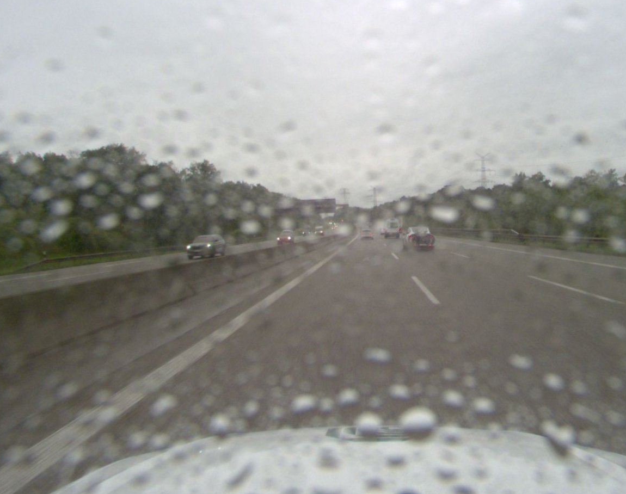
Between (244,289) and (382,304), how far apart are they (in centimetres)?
504

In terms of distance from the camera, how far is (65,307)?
8.28 meters

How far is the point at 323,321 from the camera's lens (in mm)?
8862

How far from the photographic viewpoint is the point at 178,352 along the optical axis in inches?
271

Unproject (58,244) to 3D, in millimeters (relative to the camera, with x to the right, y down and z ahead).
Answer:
(-22086, -366, 49103)

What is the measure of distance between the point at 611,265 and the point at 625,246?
1215 centimetres

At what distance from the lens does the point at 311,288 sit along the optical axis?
1391 centimetres

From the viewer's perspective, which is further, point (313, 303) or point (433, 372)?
point (313, 303)

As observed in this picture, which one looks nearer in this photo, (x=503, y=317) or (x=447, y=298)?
(x=503, y=317)

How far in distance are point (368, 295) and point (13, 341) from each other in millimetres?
7109

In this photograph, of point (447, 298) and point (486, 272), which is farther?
point (486, 272)

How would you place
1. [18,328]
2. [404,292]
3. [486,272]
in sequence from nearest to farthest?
1. [18,328]
2. [404,292]
3. [486,272]

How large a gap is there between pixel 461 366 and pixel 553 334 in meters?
2.30

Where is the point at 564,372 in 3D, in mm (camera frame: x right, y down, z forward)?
(2616, 1282, 5260)

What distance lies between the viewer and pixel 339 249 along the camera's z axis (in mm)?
38770

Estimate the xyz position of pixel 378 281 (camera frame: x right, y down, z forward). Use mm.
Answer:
(1964, 954, 15081)

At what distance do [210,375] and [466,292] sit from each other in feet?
25.0

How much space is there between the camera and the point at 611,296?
34.7ft

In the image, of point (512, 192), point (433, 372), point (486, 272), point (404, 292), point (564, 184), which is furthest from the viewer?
point (512, 192)

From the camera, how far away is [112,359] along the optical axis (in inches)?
266

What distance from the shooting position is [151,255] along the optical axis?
54810mm

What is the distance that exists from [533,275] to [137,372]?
12.9 meters

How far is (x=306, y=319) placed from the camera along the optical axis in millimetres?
9035
